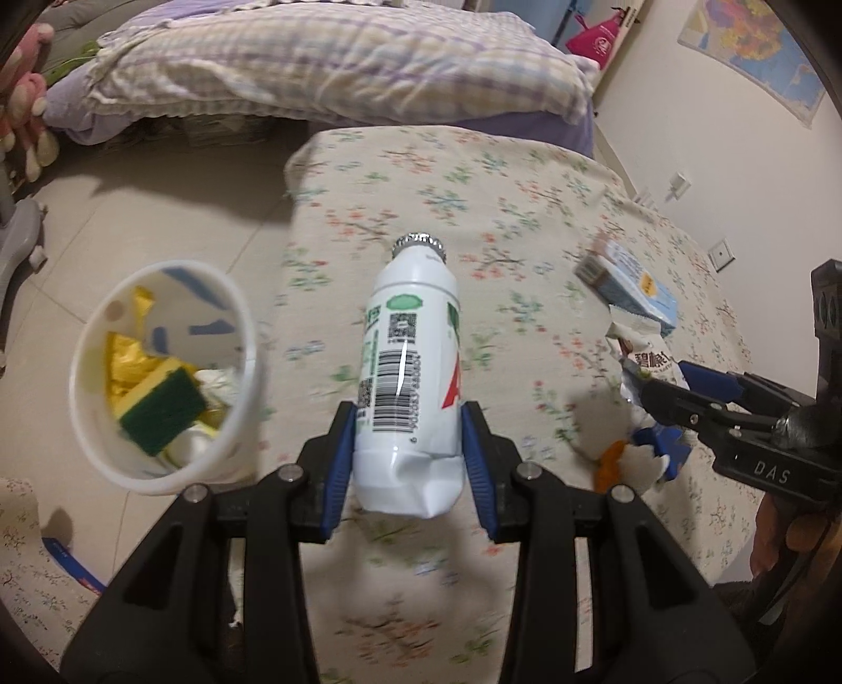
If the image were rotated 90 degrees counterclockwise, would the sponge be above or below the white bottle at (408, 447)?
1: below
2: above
1
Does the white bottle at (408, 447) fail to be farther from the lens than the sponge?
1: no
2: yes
2
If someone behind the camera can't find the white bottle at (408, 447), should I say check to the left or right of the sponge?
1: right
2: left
1
